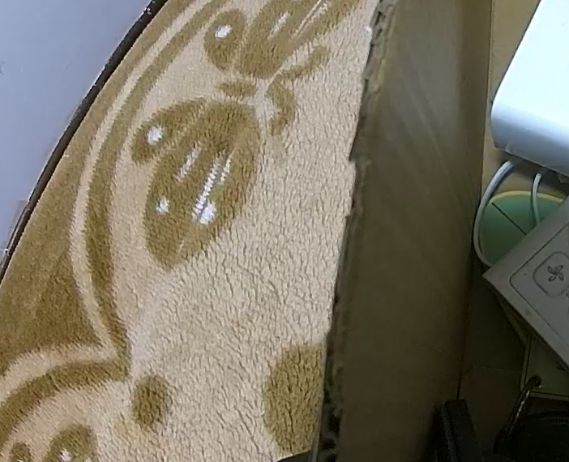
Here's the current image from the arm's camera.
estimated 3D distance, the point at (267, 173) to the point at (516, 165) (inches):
4.3
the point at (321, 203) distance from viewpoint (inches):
8.0
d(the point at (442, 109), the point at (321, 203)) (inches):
4.0
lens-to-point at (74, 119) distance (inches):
40.7
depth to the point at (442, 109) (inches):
4.1
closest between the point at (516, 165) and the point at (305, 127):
point at (516, 165)
